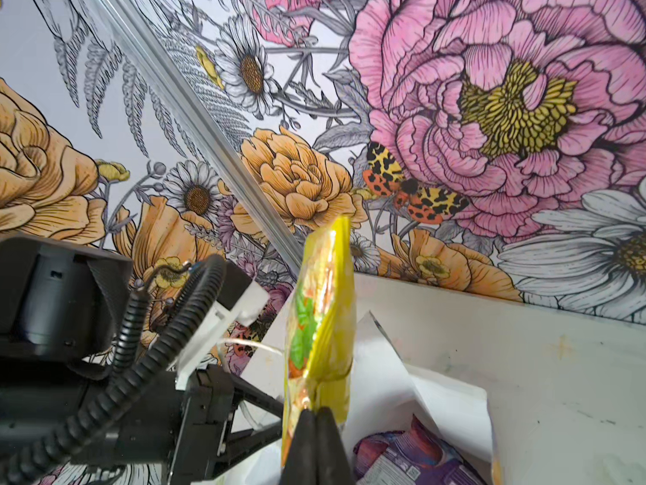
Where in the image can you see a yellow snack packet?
[322, 325]

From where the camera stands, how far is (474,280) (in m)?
0.481

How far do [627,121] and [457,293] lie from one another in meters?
0.322

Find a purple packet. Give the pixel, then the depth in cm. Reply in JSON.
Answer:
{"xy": [414, 458], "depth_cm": 32.5}

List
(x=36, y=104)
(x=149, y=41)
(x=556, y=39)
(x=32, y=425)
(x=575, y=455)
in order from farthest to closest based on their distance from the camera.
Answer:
(x=149, y=41), (x=36, y=104), (x=575, y=455), (x=556, y=39), (x=32, y=425)

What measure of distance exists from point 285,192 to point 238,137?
12.6 cm

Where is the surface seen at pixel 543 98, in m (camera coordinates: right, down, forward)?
(0.197, -0.119, 0.267)

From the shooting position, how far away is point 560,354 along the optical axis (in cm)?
39.4

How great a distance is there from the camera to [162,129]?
0.486 metres

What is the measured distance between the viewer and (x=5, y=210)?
0.355m

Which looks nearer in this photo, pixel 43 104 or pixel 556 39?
pixel 556 39

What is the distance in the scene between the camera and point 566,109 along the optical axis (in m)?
0.264

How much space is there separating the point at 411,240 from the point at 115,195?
480mm

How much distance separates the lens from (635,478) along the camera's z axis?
297 mm

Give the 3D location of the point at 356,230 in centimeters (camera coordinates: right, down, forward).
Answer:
(6.2, -2.0, 54.7)

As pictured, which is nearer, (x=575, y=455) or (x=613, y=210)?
(x=613, y=210)

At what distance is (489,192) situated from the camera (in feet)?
1.171

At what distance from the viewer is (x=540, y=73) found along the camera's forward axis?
0.843ft

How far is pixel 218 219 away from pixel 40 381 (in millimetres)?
439
